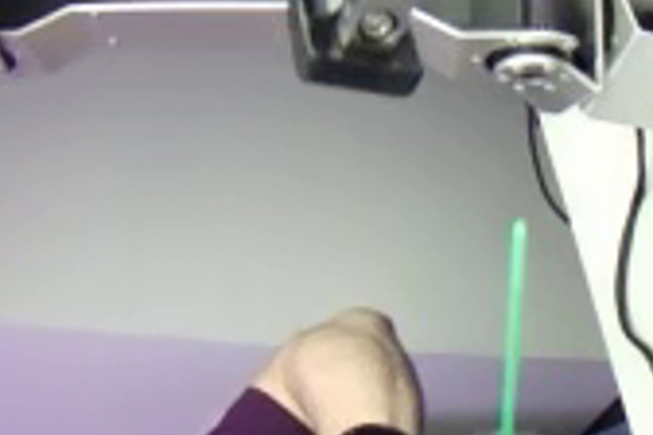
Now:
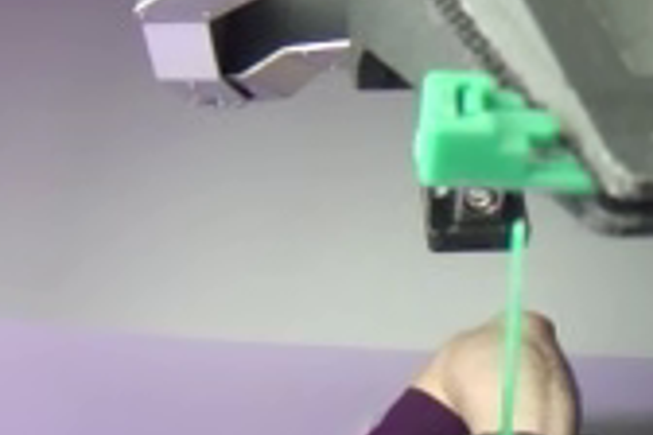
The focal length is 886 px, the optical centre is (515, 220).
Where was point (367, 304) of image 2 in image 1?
[221, 298]
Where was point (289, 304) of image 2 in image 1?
[144, 296]
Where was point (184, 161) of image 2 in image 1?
[45, 147]
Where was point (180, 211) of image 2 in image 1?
[39, 198]
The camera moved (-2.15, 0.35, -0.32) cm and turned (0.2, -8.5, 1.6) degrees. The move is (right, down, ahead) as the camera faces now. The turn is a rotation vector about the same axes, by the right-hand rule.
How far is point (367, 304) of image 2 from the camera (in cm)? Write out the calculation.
In image 1: (221, 298)
Lens distortion: too large to triangulate
Depth by eye: about 146.9 cm
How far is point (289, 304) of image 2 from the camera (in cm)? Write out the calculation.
In image 1: (144, 296)
Lens distortion: too large to triangulate
Depth by eye: about 141.9 cm
